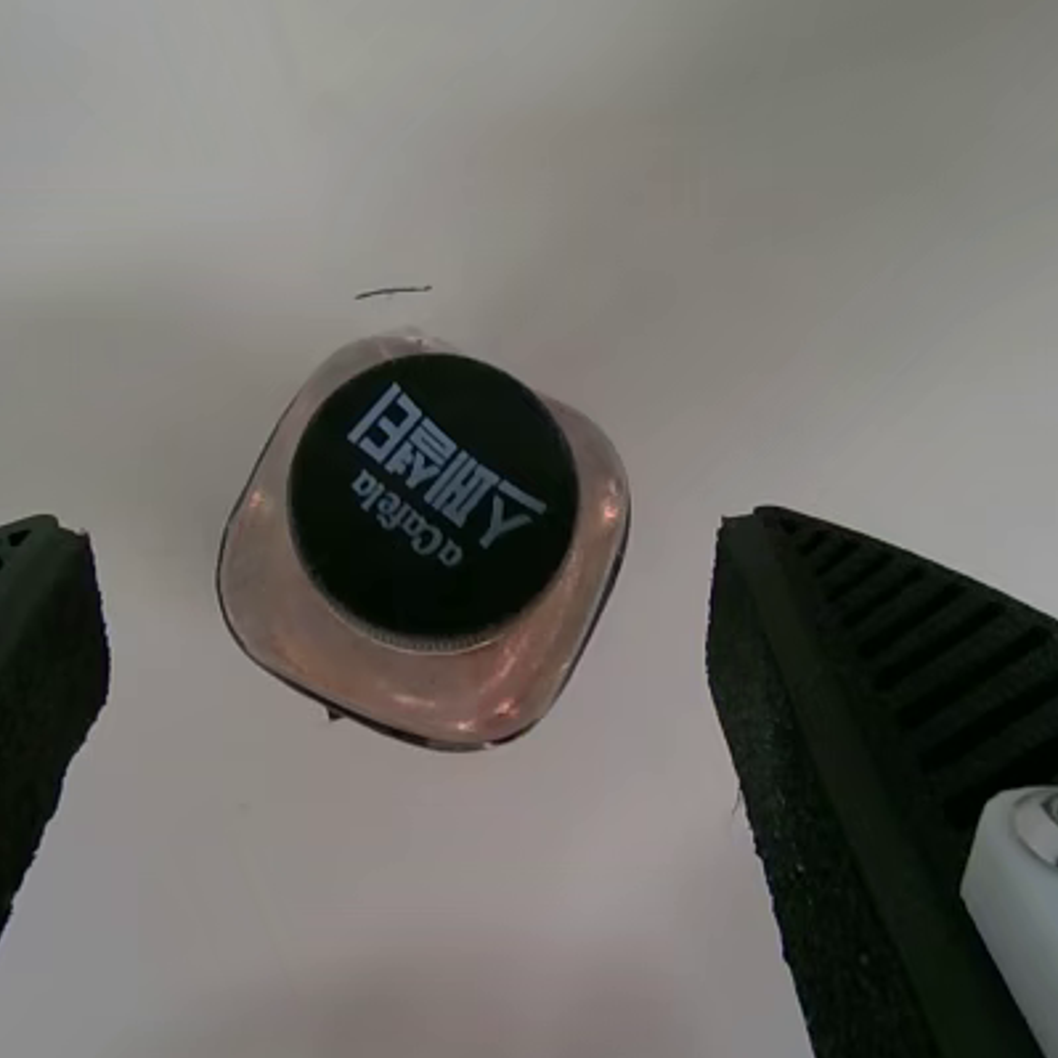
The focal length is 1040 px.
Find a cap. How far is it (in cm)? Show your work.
Location: (433, 475)
Endpoints: (298, 446), (568, 548)
Span in the image = sqrt((568 - 298)^2 + (548 - 446)^2) = 289 px
Real span ≈ 3.7 cm
Depth = focal length * real span / span in the image = 1040 * 3.7 / 289 = 13.3 cm
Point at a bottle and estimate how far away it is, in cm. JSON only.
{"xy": [420, 555], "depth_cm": 13.0}
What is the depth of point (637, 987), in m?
0.283
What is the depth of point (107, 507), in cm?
29.9
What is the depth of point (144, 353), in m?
0.308
